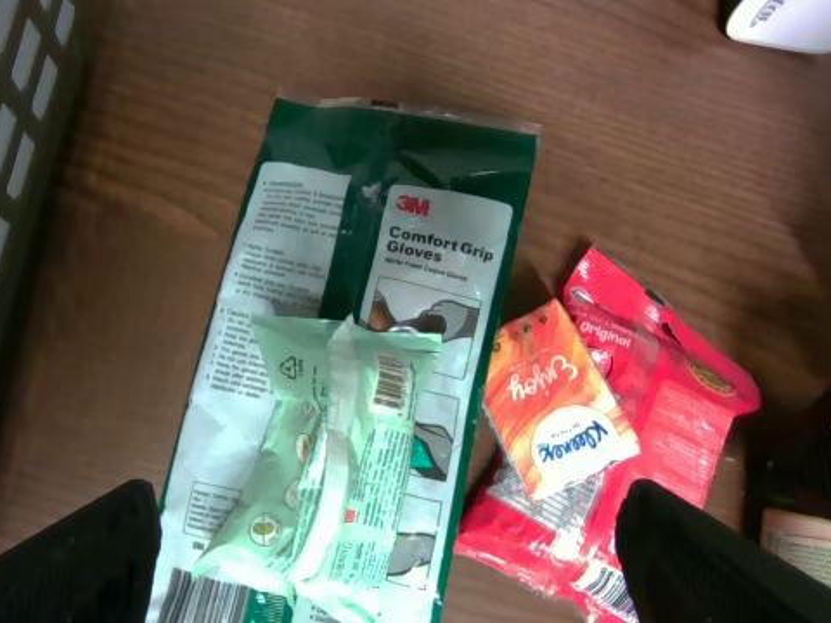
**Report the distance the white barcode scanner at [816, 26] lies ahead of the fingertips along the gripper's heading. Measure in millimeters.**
304 mm

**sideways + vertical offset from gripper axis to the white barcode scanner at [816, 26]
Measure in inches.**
right by 10.2 in, up by 3.1 in

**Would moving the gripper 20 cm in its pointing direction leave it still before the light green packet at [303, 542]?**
no

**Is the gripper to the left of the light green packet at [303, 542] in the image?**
no

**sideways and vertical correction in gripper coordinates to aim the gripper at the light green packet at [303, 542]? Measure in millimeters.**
left by 30 mm, down by 103 mm

